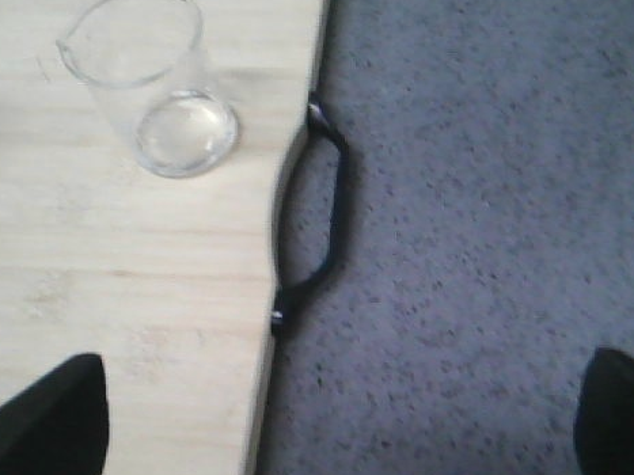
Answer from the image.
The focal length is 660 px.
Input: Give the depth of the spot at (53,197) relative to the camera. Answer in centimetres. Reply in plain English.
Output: Its depth is about 27.4 cm.
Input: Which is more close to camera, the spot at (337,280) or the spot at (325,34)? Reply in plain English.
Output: I'd say the spot at (337,280).
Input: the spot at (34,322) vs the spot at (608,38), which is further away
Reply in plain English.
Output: The spot at (608,38) is the farther one.
